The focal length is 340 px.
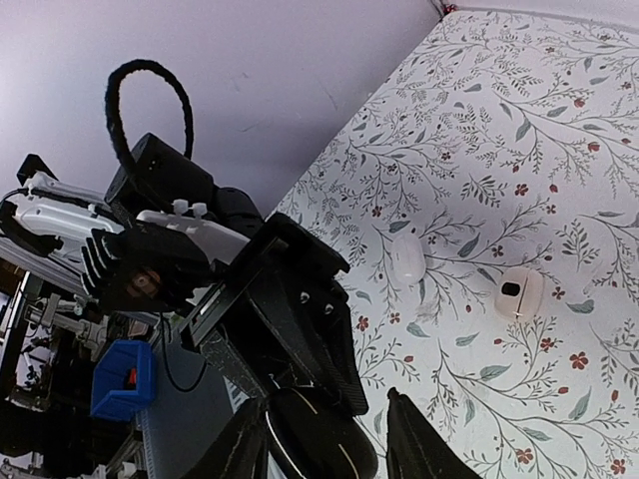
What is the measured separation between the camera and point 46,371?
2.279 metres

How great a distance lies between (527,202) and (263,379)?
12.91 inches

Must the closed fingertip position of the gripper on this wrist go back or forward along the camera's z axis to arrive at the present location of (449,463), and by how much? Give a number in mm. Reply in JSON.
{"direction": "back", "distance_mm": 37}

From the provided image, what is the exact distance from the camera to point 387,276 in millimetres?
419

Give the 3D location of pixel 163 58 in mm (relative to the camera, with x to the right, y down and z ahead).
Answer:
(-284, -322, 510)

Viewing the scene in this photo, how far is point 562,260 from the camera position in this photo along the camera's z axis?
10.81 inches

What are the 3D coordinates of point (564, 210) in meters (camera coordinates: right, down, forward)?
(0.255, -0.028, 0.292)

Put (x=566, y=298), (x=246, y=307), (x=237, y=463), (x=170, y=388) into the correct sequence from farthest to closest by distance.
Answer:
(x=170, y=388)
(x=566, y=298)
(x=246, y=307)
(x=237, y=463)

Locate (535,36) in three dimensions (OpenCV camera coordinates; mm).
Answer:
(345, -322, 404)

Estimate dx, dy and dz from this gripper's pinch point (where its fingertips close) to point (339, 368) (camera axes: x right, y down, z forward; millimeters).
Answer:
(8, 14, 69)

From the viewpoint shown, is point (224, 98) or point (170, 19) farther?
point (224, 98)

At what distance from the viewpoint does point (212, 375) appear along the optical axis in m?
0.572

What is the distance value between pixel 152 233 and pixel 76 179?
604 millimetres

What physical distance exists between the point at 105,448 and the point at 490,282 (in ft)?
10.163

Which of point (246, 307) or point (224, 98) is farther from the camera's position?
point (224, 98)

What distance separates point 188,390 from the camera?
60.2 centimetres

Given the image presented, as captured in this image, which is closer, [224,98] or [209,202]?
[209,202]

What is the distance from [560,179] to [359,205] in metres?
0.292

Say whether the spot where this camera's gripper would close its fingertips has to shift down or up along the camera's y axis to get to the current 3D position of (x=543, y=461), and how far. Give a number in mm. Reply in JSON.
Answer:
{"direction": "down", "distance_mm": 140}

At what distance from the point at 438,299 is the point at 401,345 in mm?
66

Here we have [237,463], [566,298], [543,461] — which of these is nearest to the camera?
[237,463]

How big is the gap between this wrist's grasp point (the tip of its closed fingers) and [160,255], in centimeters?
8.3

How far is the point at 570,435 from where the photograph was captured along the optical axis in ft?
0.653

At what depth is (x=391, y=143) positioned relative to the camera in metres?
0.528

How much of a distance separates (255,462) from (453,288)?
0.315 m

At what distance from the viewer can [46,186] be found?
0.955ft

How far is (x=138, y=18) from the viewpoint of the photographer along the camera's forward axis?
45.2cm
